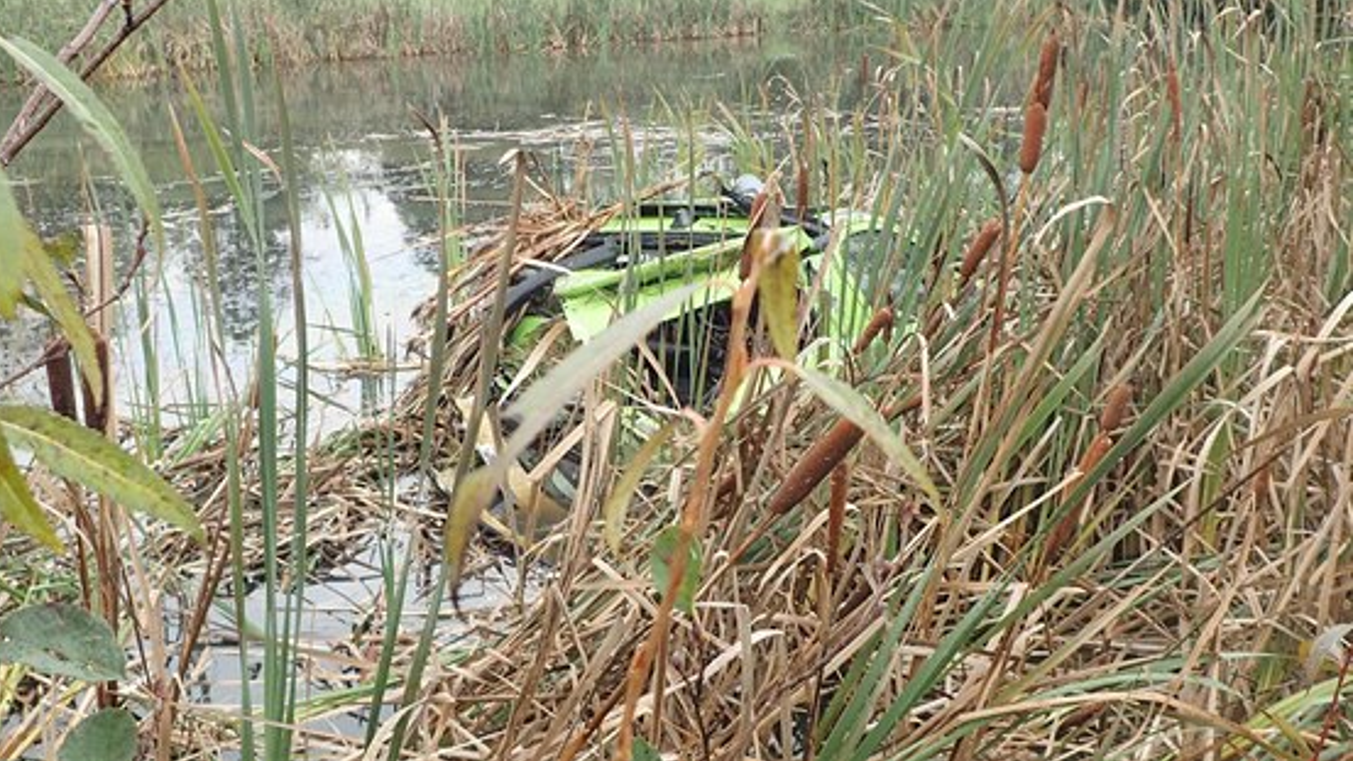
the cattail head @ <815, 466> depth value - 2.40 m
